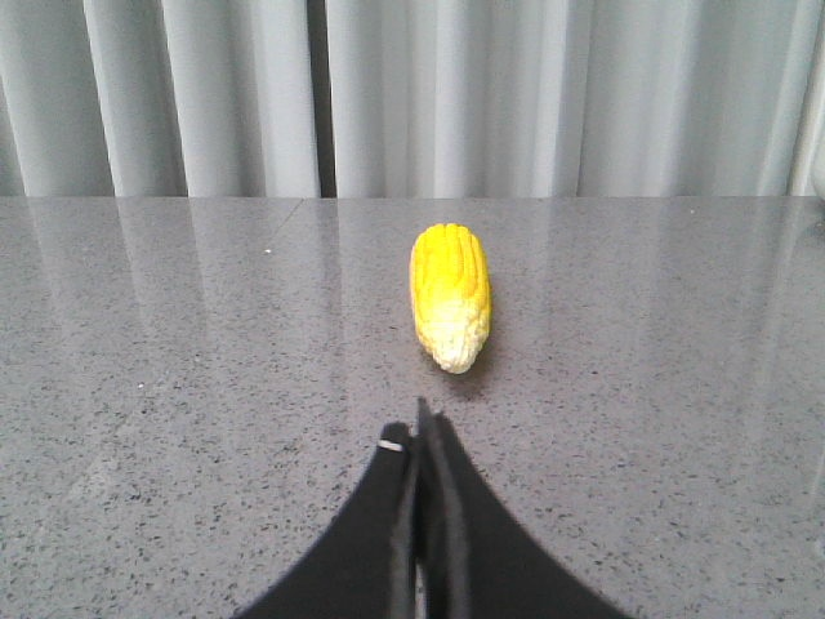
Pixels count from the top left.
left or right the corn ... Right.
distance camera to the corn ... 13.4 inches.
